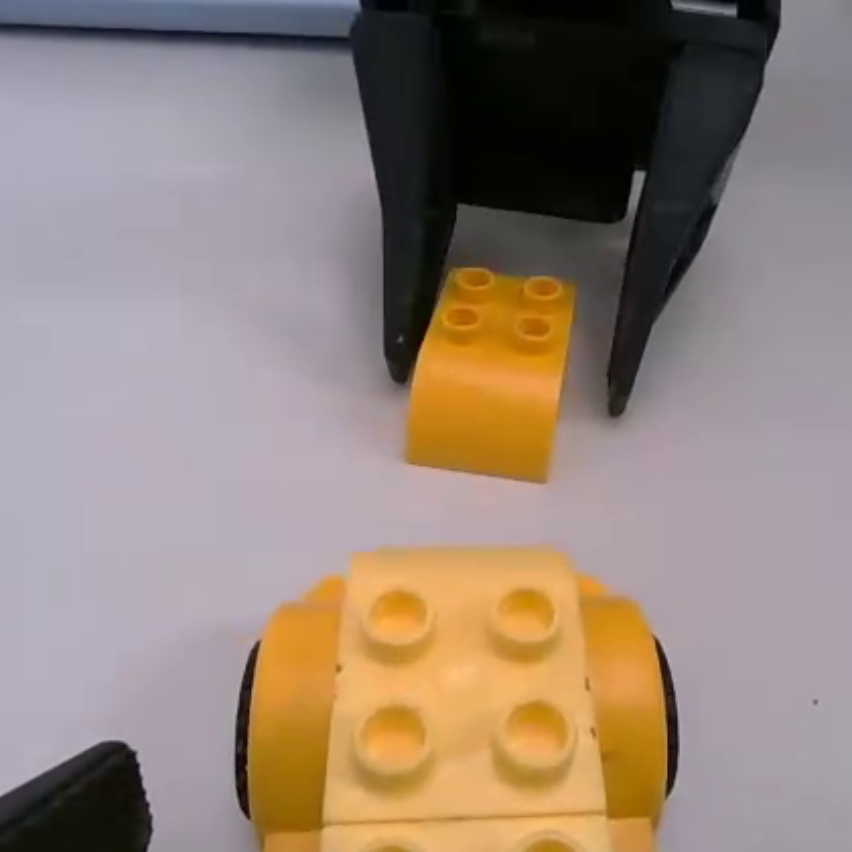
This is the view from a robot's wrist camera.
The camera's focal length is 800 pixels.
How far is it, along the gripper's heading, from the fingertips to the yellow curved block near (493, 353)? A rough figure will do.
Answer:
Roughly 0.10 meters ahead of the tips.
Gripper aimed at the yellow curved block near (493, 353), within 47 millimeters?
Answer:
Yes
